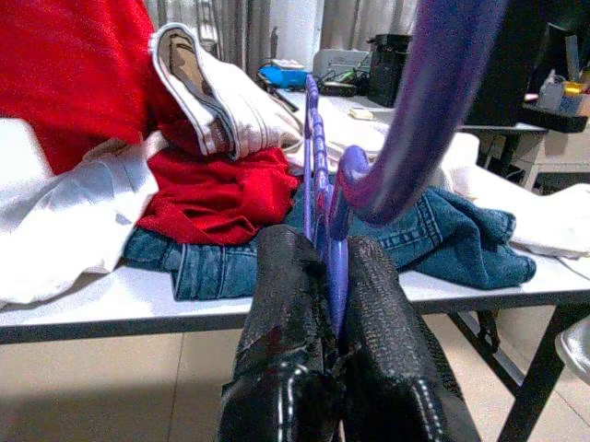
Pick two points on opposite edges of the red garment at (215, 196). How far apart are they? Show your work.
True size ≈ 12.0 cm
Opposite edges: (155, 196), (289, 196)
Size in pixels = 289 − 155 = 134 px
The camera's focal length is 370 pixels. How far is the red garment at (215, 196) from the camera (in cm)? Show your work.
Depth = focal length × true size / size in pixels = 370 × 12.0 / 134 = 33.1 cm
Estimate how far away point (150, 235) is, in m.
0.310
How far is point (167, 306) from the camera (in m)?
0.282
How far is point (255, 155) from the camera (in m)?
0.361
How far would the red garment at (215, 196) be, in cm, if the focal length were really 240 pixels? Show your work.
Depth = focal length × true size / size in pixels = 240 × 12.0 / 134 = 21.5 cm
